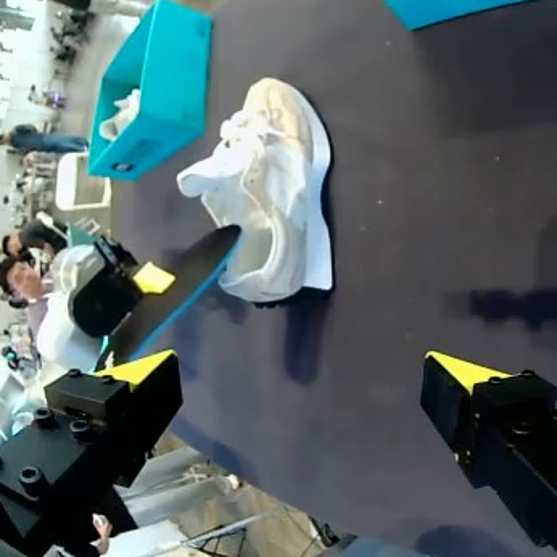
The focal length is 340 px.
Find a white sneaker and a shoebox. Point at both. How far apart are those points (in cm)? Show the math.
White sneaker: pixel (259, 181), depth: about 34.0 cm
Shoebox: pixel (163, 57), depth: about 52.9 cm
Gap across the image: about 35.0 cm
Depth gap = 52.9 - 34.0 = 18.9 cm
Total distance = sqrt(gap across the image^2 + depth gap^2) = sqrt(35.0^2 + 18.9^2) = 39.8 cm
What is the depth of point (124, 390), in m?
0.068
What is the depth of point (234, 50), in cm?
55.5
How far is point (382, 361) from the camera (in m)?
0.342
